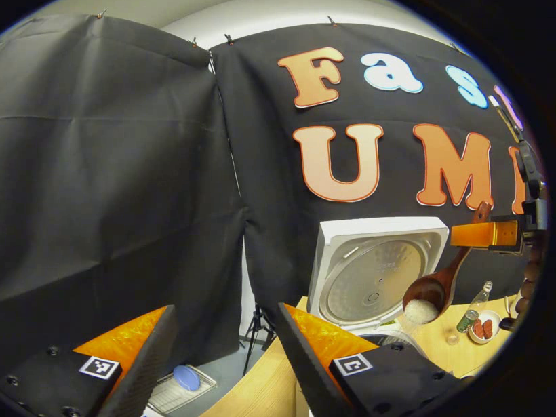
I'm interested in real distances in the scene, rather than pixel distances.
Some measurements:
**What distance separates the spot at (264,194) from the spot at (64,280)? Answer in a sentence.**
I'd say 0.829 meters.

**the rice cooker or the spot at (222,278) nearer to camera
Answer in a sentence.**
Pretty sure it's the rice cooker.

